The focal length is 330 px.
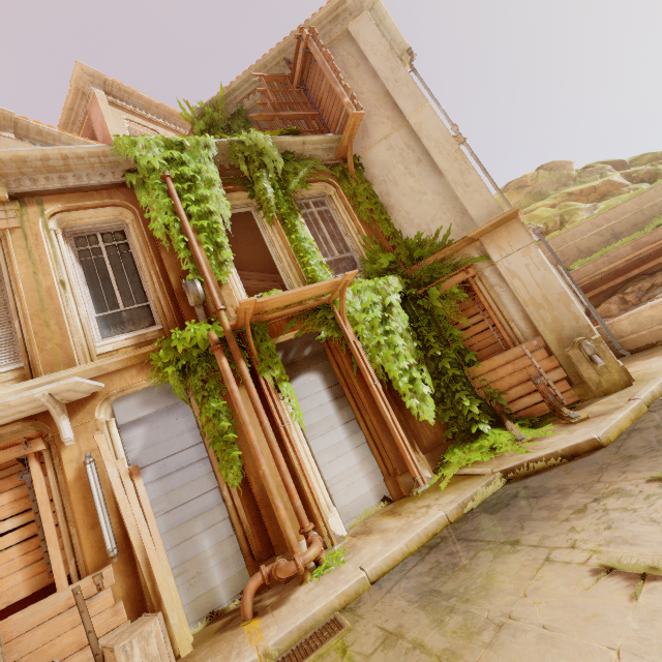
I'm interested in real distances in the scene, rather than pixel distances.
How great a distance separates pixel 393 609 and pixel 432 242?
7692mm

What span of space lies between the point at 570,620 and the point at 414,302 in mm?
6543

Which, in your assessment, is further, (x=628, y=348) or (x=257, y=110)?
(x=257, y=110)

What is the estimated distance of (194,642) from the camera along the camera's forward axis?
15.5ft

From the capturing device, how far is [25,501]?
16.3 ft

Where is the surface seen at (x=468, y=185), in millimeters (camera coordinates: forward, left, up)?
(8492, -3516, 3729)

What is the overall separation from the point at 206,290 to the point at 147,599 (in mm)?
5119

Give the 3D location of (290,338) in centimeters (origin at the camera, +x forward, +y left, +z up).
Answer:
(730, 90, -17)

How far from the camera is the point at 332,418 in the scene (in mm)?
7012

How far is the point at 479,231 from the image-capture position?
805 cm

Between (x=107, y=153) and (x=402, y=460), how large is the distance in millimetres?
8965

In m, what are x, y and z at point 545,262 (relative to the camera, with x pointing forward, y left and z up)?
(7.65, -4.96, 1.59)

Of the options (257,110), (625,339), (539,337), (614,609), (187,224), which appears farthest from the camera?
(257,110)

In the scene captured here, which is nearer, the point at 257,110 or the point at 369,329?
the point at 369,329

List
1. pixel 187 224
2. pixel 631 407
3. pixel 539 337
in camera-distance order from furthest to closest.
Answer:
pixel 539 337 → pixel 187 224 → pixel 631 407

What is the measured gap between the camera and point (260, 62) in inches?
411

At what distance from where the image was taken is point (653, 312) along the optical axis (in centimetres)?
878

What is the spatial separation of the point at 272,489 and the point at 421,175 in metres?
8.49

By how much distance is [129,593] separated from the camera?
15.8ft

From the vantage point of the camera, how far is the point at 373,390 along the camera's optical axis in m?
7.06

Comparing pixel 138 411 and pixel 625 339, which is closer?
pixel 138 411

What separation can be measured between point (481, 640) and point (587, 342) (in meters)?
6.21

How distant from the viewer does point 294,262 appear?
316 inches
